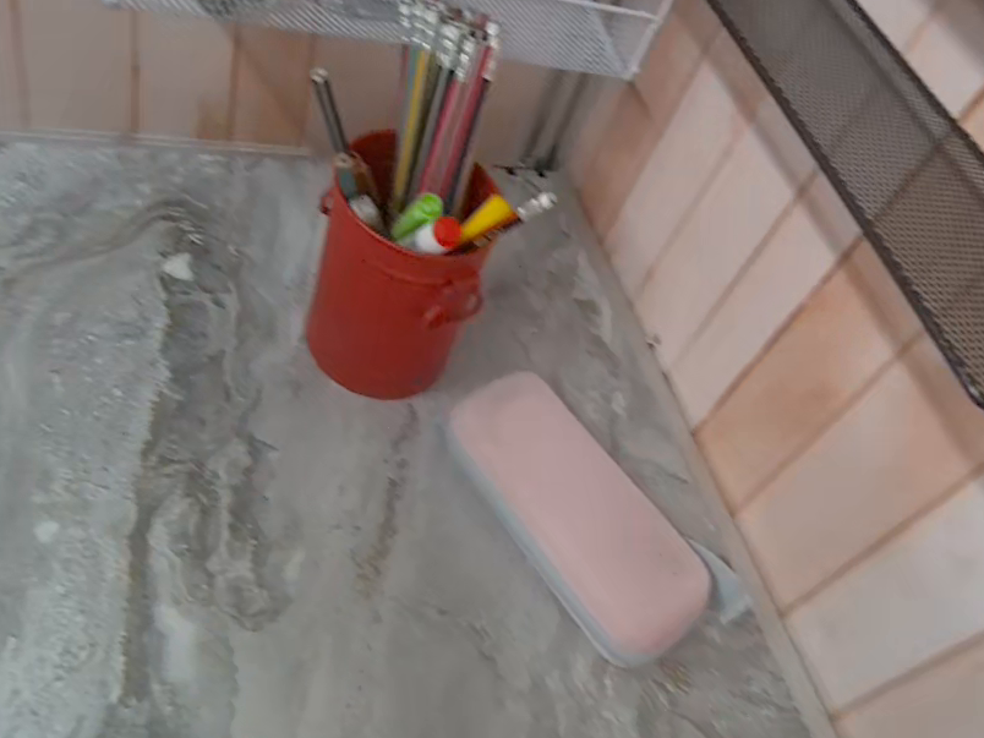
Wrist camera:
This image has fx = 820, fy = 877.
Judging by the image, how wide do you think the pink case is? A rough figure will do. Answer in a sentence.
The span of the pink case from edge to edge is 71 mm.
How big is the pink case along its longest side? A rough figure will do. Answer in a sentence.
From one end to the other, the pink case is roughly 172 mm.
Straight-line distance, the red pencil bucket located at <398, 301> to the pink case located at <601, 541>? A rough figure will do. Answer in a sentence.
Measured point to point, the red pencil bucket located at <398, 301> and the pink case located at <601, 541> are 163 mm apart.
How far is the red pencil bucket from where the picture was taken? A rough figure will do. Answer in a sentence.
Along the camera's viewing axis, the red pencil bucket is 439 mm out.
